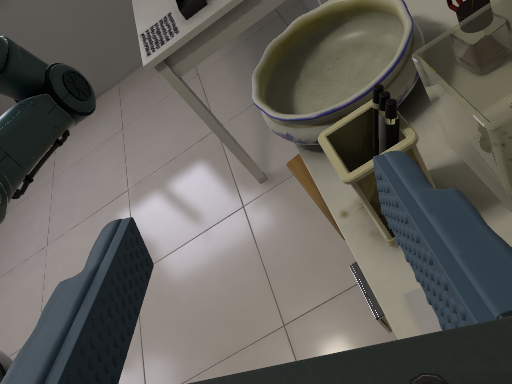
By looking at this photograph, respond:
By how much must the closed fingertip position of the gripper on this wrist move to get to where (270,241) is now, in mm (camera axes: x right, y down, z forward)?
(57, 188, 1713)

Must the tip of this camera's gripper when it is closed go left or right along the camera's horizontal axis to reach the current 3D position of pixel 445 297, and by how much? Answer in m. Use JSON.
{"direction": "right", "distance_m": 0.037}

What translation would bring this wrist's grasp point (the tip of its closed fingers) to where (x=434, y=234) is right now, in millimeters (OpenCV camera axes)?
(38, 2, -50)

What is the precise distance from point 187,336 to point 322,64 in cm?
143.5

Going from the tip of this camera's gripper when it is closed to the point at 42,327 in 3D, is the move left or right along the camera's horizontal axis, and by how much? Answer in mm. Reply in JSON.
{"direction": "left", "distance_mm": 50}

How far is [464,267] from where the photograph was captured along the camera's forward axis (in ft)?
0.294

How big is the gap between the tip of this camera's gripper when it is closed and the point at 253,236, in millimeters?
1786

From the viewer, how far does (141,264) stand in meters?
0.148

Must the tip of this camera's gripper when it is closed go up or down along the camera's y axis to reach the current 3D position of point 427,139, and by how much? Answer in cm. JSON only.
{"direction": "up", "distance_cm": 6.1}

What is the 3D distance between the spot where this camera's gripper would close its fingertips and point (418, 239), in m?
0.059

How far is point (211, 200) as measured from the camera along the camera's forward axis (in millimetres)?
2190

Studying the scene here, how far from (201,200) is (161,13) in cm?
85.5

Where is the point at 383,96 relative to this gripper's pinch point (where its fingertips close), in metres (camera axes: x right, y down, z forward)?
(0.095, -0.078, 0.204)

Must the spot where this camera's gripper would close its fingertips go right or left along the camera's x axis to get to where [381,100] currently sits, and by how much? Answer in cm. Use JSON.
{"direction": "right", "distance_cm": 9.4}

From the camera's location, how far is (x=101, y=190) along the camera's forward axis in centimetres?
274.9

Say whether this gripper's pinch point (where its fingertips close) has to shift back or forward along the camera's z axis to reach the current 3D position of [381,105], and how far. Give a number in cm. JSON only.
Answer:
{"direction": "forward", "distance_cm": 20.9}

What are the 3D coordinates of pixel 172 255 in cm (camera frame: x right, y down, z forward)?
(-37.3, 28.4, 211.9)

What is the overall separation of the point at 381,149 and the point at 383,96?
52mm

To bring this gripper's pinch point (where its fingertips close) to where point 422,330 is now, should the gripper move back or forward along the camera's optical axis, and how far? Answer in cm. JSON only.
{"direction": "forward", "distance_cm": 22.9}

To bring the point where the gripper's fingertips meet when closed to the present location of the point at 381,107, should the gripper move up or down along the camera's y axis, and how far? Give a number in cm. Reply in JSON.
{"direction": "up", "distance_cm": 7.1}
